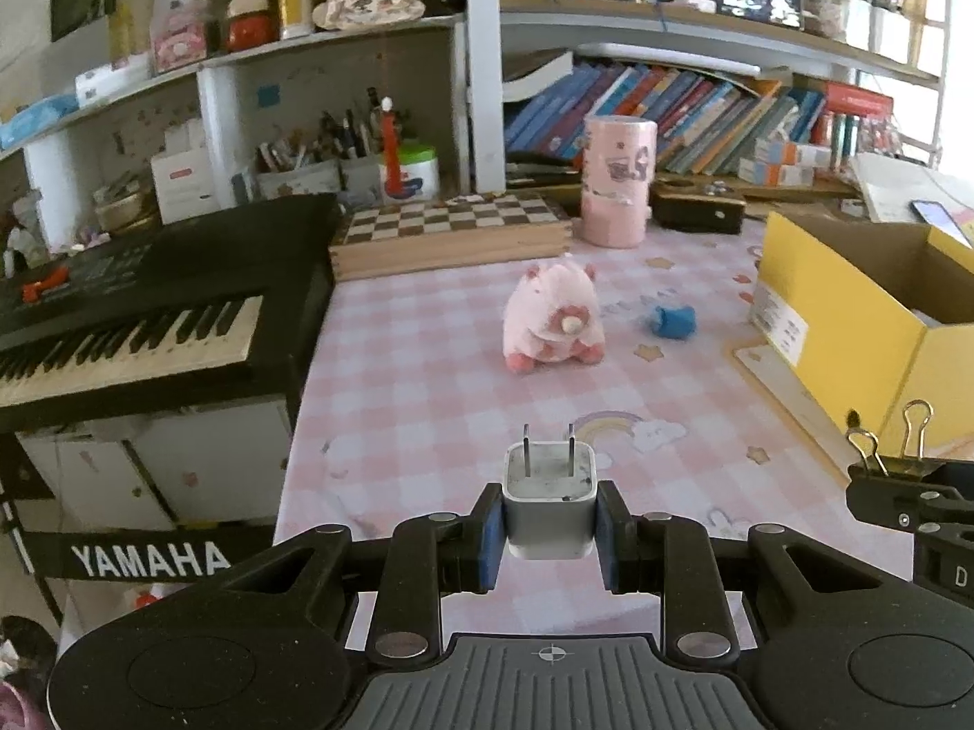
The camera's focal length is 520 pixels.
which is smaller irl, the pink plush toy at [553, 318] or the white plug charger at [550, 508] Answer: The white plug charger
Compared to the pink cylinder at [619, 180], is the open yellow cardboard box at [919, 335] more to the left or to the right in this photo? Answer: Right
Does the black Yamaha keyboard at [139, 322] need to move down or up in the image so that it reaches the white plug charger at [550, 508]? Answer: Down
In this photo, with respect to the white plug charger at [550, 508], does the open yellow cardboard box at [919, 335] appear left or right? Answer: Right
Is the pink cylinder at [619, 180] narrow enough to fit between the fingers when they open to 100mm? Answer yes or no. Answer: Yes
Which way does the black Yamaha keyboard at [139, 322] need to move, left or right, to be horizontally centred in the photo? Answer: Right
